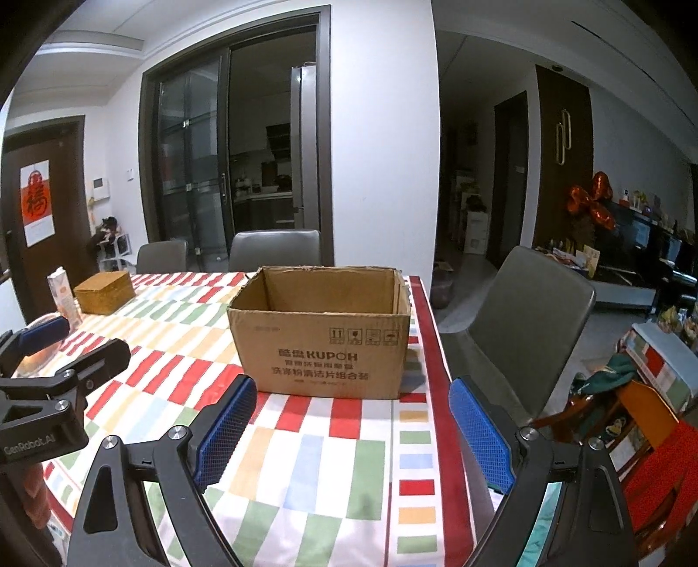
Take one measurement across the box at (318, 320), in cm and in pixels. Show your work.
Actual span ≈ 20.3 cm
Opposite edges: (316, 396), (320, 267)
Span in the image = √((320 - 316)² + (396 - 267)²) = 129 px
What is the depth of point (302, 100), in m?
1.339
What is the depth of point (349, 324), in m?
0.310
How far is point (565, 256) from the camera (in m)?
1.810
